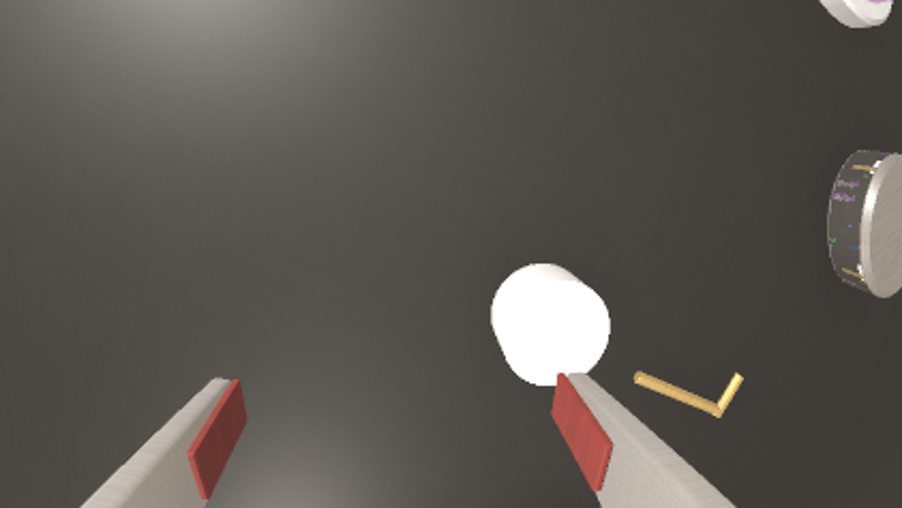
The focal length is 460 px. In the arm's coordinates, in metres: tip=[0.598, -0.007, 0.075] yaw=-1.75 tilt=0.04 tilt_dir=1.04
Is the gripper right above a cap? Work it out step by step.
Cap: pixel (549, 324)
Going straight down, the gripper lands at: (404, 312)
Offset right in the image ≈ 0.057 m
Offset up in the image ≈ 0.004 m
Image right, in the arm's axes = (cos(yaw), sin(yaw)) = (cos(-1.75), sin(-1.75)) = (-0.178, -0.984)
Image up, in the arm's axes = (-sin(yaw), cos(yaw)) = (0.984, -0.178)
Move = offset right · image right + offset up · image up = 0.057 · (-0.178, -0.984) + 0.004 · (0.984, -0.178) = (-0.006, -0.057) m
New position = tip + move = (0.598, -0.007) + (-0.006, -0.057) = (0.592, -0.064) m
Length of the move = √((-0.006)² + (-0.057)²) = 0.057 m
Lined up (within 0.02 m)? 0.057 ≥ 0.02, so no
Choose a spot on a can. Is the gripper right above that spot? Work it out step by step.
Can: pixel (877, 221)
Going straight down, the gripper lands at: (404, 312)
Offset right in the image ≈ 0.252 m
Offset up in the image ≈ 0.057 m
Image right, in the arm's axes = (cos(yaw), sin(yaw)) = (cos(-1.75), sin(-1.75)) = (-0.178, -0.984)
Image up, in the arm's axes = (-sin(yaw), cos(yaw)) = (0.984, -0.178)
Move = offset right · image right + offset up · image up = 0.252 · (-0.178, -0.984) + 0.057 · (0.984, -0.178) = (0.011, -0.258) m
New position = tip + move = (0.598, -0.007) + (0.011, -0.258) = (0.609, -0.265) m
Length of the move = √(0.011² + (-0.258)²) = 0.258 m
Lined up (within 0.02 m)? 0.258 ≥ 0.02, so no
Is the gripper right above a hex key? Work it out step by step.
Hex key: pixel (690, 397)
Going straight down, the gripper lands at: (404, 312)
Offset right in the image ≈ 0.153 m
Offset up in the image ≈ -0.049 m
Image right, in the arm's axes = (cos(yaw), sin(yaw)) = (cos(-1.75), sin(-1.75)) = (-0.178, -0.984)
Image up, in the arm's axes = (-sin(yaw), cos(yaw)) = (0.984, -0.178)
Move = offset right · image right + offset up · image up = 0.153 · (-0.178, -0.984) + (-0.049) · (0.984, -0.178) = (-0.075, -0.142) m
New position = tip + move = (0.598, -0.007) + (-0.075, -0.142) = (0.523, -0.149) m
Length of the move = √((-0.075)² + (-0.142)²) = 0.161 m
Lined up (within 0.02 m)? 0.161 ≥ 0.02, so no
